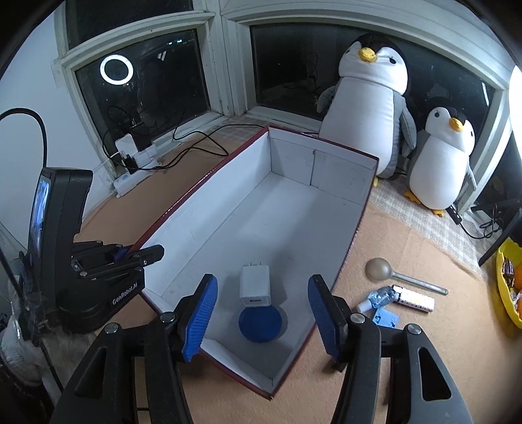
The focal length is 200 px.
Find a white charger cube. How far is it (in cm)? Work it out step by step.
Position in the image: (254, 285)
Endpoints: (240, 286), (270, 285)
Size in the image = sqrt((270 - 240)^2 + (286 - 285)^2) = 30 px
True size ≈ 3.5 cm
Distance = focal length * true size / size in the image = 200 * 3.5 / 30 = 23.3 cm
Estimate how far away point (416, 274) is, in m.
0.242
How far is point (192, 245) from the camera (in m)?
0.278
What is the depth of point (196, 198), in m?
0.244
